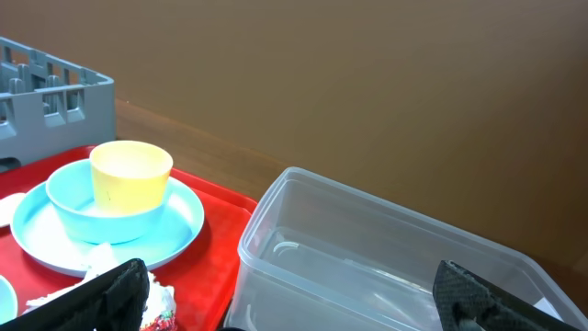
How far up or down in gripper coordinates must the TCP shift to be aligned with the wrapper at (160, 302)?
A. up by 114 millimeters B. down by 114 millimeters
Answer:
B
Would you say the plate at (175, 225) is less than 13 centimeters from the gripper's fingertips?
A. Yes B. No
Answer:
B
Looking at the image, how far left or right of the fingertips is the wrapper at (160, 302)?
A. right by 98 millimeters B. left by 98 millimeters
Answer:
B
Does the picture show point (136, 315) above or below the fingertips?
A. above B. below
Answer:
B
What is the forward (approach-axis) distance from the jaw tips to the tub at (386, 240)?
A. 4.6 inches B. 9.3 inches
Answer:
B
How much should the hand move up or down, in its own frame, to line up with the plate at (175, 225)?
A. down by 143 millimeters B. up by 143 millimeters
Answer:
A
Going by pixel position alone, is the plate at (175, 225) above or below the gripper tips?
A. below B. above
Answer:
B
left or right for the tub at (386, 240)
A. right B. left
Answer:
A
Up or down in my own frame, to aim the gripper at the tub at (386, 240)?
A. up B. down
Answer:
B
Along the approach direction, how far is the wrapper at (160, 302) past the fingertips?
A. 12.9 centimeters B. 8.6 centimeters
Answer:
B
